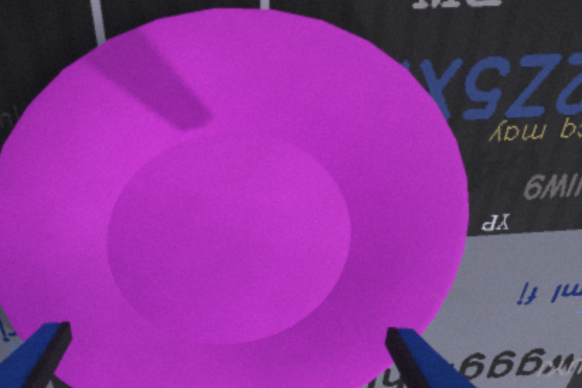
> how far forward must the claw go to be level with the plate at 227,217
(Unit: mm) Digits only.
34
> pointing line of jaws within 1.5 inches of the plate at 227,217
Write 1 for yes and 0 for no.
1
